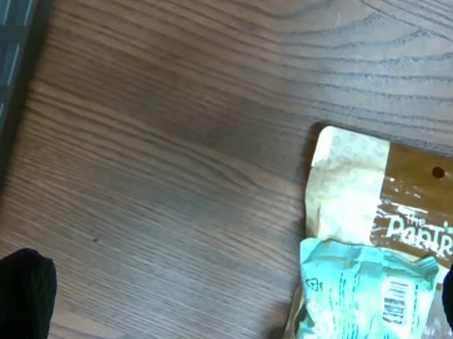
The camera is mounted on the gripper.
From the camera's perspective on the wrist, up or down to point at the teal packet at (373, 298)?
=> down
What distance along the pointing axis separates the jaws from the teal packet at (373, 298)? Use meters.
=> 0.097
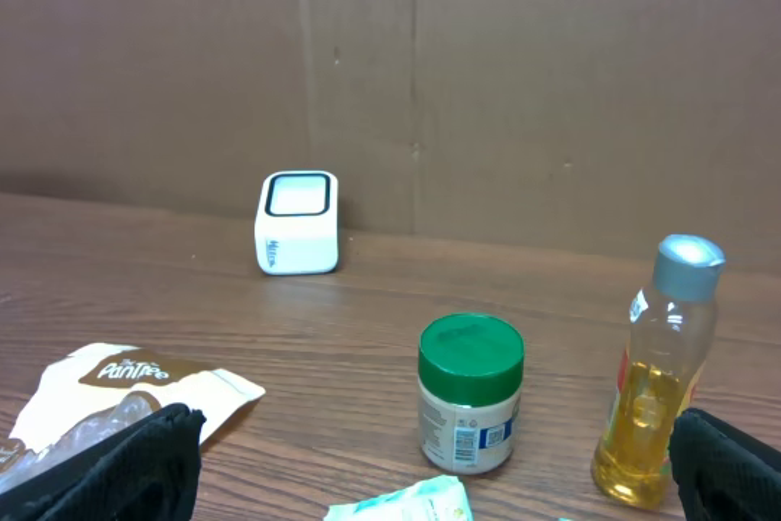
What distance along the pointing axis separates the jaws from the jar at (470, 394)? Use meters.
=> 0.140
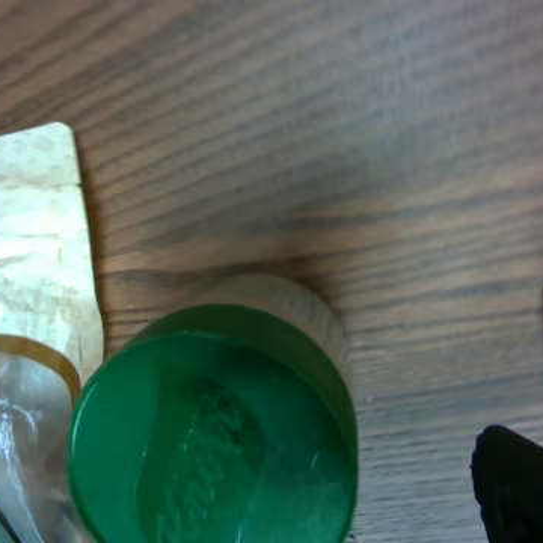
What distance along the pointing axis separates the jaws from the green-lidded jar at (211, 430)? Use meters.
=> 0.009
